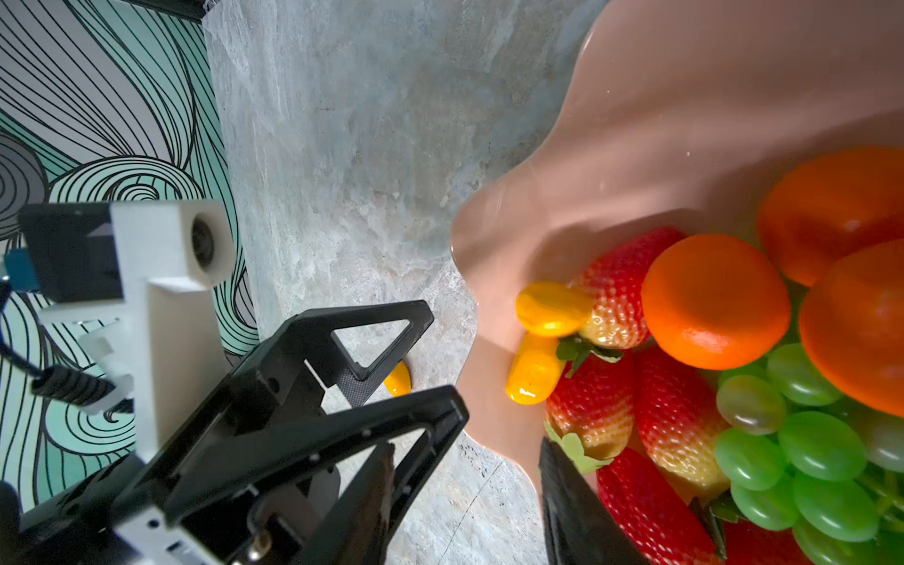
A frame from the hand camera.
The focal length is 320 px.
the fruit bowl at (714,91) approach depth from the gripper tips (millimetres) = 62
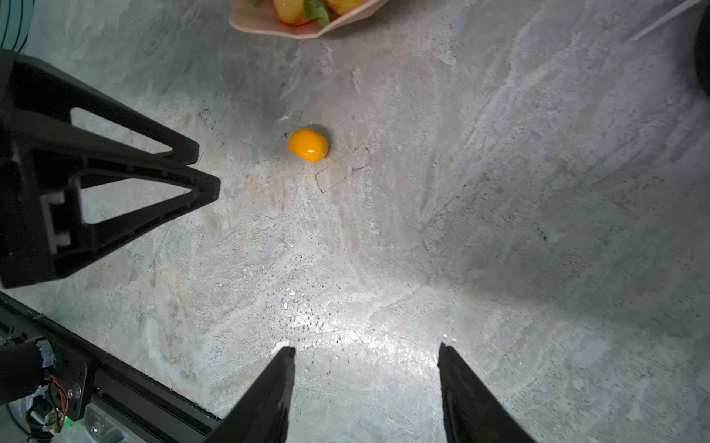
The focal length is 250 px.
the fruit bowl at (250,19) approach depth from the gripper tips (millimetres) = 174
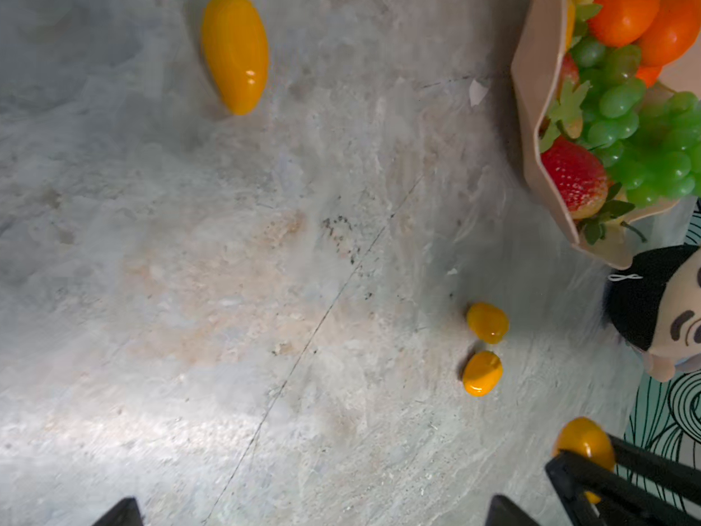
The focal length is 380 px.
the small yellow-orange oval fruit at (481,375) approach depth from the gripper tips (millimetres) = 171
